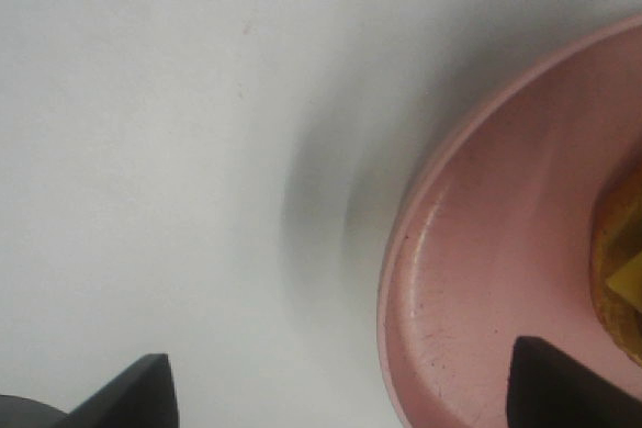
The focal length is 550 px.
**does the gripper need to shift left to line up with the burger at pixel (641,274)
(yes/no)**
No

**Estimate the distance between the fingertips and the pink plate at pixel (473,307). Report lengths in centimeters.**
About 12.2 cm

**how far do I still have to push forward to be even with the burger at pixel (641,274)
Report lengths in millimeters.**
About 78 mm

